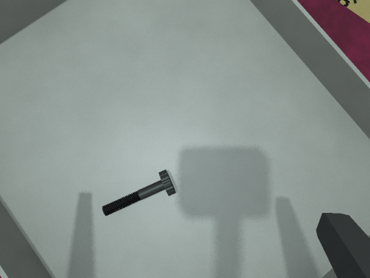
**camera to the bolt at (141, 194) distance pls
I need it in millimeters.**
It's roughly 142 millimeters from the lens.

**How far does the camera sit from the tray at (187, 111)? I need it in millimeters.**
Its depth is about 160 millimeters.

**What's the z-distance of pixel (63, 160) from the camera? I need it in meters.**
Roughly 0.154 meters from the viewpoint.

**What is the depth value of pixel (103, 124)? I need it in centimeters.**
Estimated at 15.8 centimeters.

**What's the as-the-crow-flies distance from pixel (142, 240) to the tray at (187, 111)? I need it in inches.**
Just about 3.2 inches.

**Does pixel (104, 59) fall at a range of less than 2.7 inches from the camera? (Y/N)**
N

